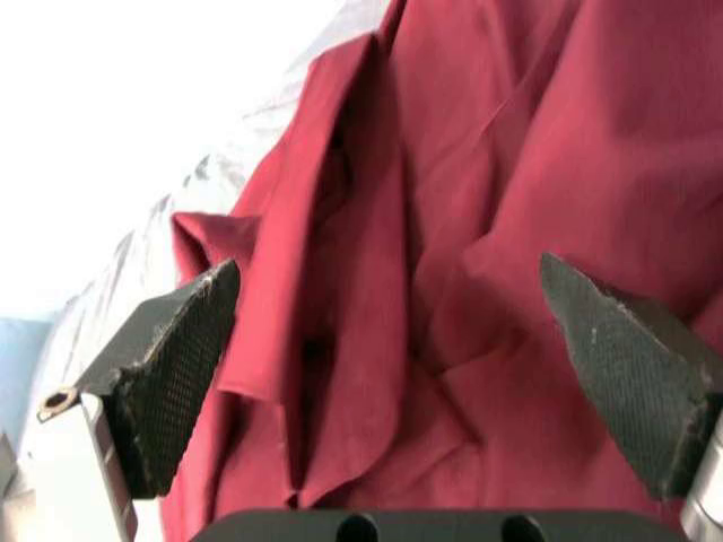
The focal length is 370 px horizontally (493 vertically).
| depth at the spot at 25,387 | 990 mm |
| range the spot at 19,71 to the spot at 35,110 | 49 mm |
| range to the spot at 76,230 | 717 mm |
